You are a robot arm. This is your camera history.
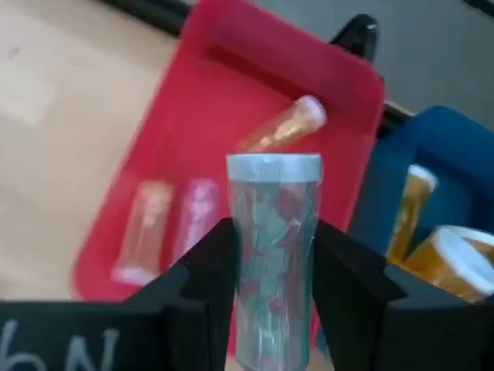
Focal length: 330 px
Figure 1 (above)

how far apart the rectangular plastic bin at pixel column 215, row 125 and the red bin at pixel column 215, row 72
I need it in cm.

4.1 centimeters

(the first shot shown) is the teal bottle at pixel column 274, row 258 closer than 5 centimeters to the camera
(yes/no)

No

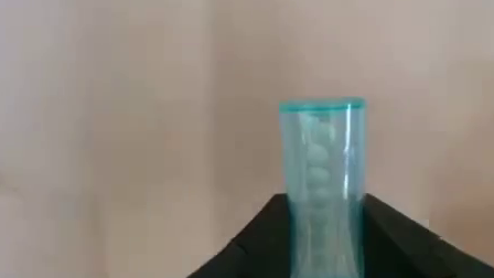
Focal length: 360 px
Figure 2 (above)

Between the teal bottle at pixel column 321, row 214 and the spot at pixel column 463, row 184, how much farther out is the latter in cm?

4.5 centimeters

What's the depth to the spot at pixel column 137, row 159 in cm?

14.2 centimeters

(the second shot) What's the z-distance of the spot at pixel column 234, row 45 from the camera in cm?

13.1 centimeters

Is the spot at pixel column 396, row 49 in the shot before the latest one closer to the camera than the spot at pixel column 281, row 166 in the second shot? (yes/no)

No

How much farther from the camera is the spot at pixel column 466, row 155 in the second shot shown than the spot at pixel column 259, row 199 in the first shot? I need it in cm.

4.2 centimeters

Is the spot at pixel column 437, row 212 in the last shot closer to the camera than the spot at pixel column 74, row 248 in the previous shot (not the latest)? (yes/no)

Yes

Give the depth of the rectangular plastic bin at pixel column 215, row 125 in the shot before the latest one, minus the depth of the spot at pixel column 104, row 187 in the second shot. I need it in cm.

9.8 centimeters

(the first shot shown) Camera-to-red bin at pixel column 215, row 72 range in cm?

24.9 centimeters

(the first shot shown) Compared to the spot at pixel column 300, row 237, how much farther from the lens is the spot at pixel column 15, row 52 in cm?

12.1 centimeters

